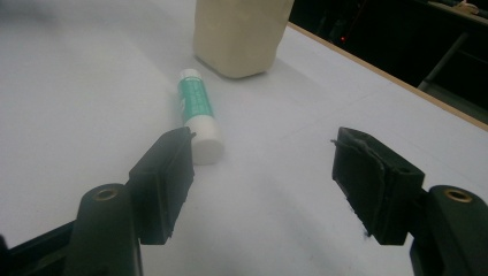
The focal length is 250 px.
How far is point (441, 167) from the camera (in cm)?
24.5
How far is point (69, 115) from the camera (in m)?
0.18
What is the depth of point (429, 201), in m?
0.07
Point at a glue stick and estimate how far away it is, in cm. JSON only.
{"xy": [207, 143], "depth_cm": 16.5}
